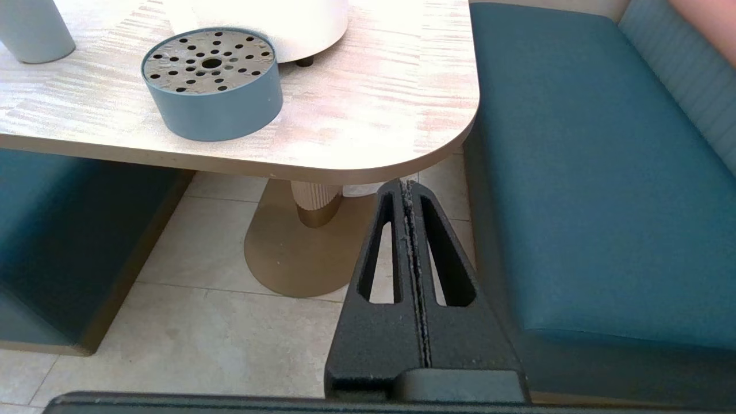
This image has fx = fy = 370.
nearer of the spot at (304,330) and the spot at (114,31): the spot at (114,31)
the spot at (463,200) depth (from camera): 127.6 cm
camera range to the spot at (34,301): 68.9 cm
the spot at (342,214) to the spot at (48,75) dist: 84.7 cm
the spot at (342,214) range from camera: 118.4 cm
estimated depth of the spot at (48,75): 39.5 cm
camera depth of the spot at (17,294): 65.4 cm
